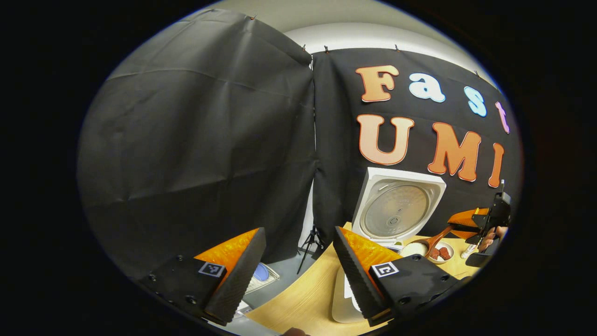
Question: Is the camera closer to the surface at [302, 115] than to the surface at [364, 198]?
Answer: no

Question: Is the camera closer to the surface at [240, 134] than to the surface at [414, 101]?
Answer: yes

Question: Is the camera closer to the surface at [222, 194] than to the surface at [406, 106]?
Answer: yes

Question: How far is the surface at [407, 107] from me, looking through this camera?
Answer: 0.619 m

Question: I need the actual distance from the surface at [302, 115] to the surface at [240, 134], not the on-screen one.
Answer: 0.522 m

